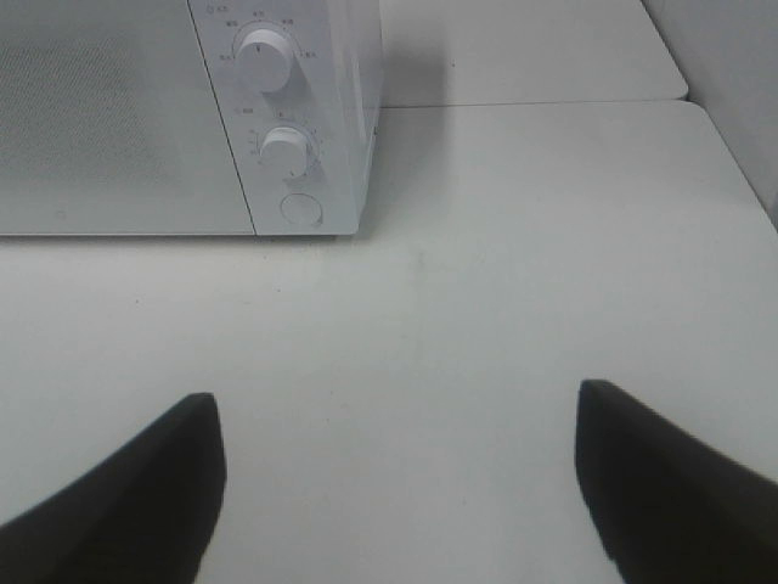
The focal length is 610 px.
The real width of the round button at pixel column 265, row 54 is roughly 1.5 in.
